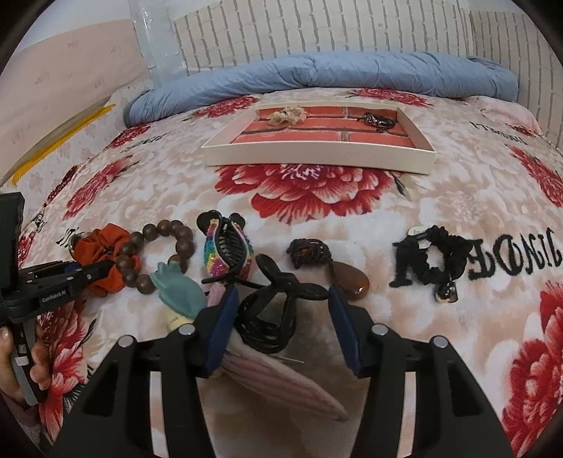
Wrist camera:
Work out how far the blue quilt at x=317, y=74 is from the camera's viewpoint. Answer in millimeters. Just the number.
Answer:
648
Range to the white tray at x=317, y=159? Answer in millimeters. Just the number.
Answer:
265
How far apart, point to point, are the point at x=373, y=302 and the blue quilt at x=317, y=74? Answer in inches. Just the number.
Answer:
32.2
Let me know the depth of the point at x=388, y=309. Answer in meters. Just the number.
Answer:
0.129
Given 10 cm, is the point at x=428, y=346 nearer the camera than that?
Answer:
yes
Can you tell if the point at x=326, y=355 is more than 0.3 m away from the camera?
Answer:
no
